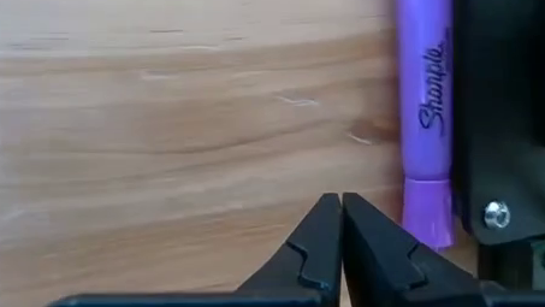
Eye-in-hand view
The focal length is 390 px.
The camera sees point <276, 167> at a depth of 13.6 cm.
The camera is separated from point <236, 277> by 13.9 cm.
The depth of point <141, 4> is 11.8 cm.
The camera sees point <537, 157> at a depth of 13.5 cm.
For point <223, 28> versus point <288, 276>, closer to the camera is point <288, 276>.
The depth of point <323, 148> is 13.9 cm.
